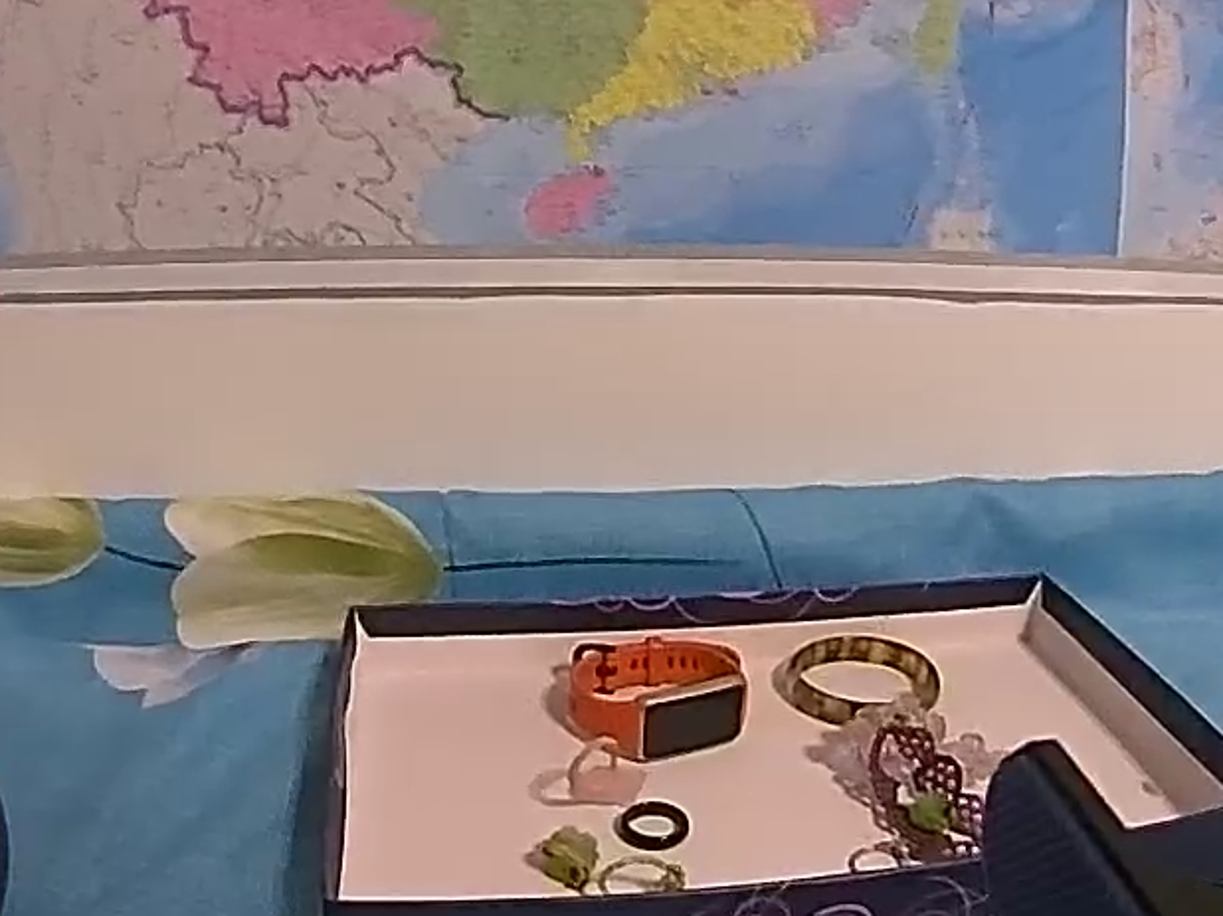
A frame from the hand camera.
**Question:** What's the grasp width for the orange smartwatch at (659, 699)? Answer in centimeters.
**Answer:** Approximately 6.4 centimeters.

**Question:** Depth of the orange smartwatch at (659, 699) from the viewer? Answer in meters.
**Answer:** Approximately 0.411 meters.

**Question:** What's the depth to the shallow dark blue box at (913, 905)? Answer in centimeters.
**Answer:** Approximately 30.9 centimeters.

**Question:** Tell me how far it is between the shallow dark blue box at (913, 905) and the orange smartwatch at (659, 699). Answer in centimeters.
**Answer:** Approximately 12.6 centimeters.

